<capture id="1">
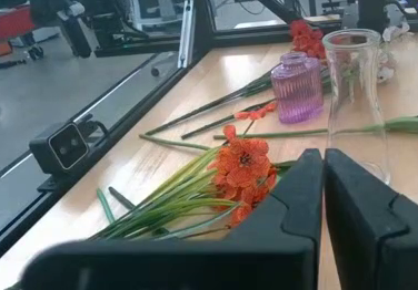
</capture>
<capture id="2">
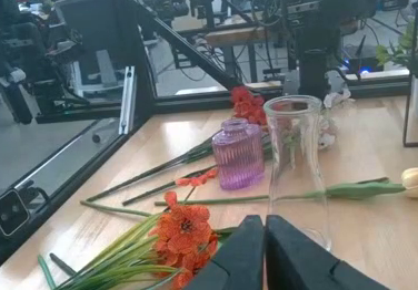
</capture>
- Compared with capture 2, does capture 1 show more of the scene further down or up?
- down
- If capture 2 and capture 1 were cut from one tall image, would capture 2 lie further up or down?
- up
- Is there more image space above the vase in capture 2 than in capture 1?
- yes
